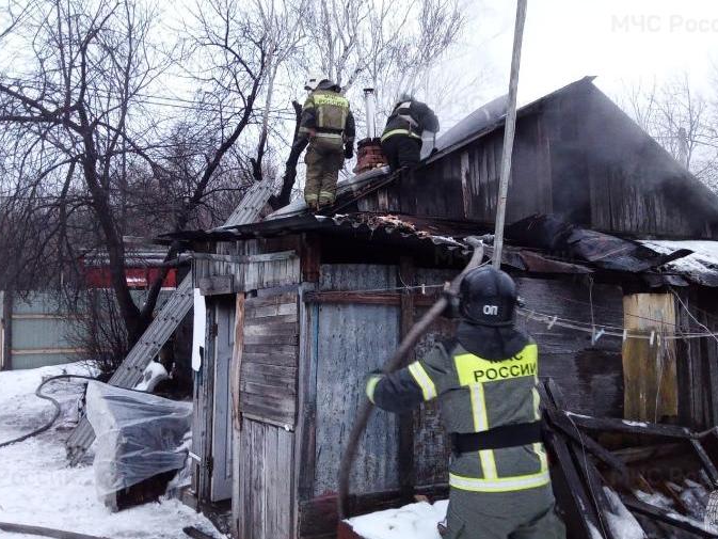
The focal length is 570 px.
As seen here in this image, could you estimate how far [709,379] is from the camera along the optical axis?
7.13 meters

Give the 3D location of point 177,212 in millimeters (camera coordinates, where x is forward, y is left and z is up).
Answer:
(12091, 3835, 1197)

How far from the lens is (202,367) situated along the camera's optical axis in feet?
25.4

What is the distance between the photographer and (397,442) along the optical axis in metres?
5.55

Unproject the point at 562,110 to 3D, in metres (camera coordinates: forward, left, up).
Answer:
(7.77, -2.82, 2.20)

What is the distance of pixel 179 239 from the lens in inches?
273

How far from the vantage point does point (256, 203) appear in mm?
9388

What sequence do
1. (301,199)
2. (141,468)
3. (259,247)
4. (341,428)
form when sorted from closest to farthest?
(341,428), (259,247), (141,468), (301,199)

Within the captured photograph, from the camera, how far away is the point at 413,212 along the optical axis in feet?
23.4

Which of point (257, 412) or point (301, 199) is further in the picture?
point (301, 199)

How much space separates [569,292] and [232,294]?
13.6 ft

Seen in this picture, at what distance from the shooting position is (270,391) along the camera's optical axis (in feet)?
19.1

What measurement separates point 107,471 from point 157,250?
10.3 m

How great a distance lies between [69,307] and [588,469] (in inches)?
427

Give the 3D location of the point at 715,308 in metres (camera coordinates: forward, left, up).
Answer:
(7.31, -4.67, -0.52)

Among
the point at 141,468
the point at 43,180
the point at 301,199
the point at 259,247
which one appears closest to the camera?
the point at 259,247

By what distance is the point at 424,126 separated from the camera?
8.04 m

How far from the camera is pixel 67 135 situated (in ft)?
36.4

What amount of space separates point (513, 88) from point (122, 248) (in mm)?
9304

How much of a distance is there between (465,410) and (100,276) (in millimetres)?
12762

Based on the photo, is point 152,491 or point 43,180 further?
point 43,180

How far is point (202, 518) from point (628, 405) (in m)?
5.39

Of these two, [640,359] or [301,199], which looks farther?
[301,199]
